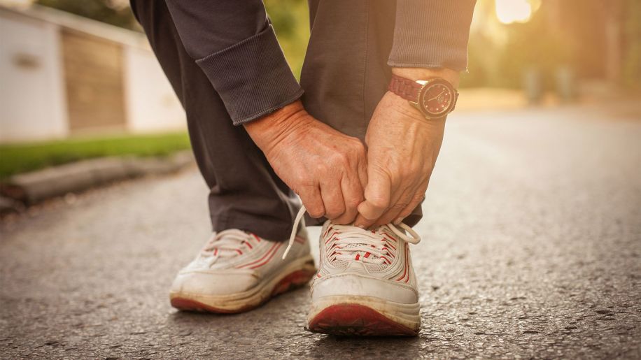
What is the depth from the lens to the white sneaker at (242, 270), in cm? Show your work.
Opposite edges: (176, 274), (315, 272)
True span across the view ≈ 30.4 cm
Span in the image = sqrt((315 - 176)^2 + (274 - 272)^2) = 139 px
Focal length ≈ 570 px
Depth = focal length * true span / span in the image = 570 * 30.4 / 139 = 124.7 cm
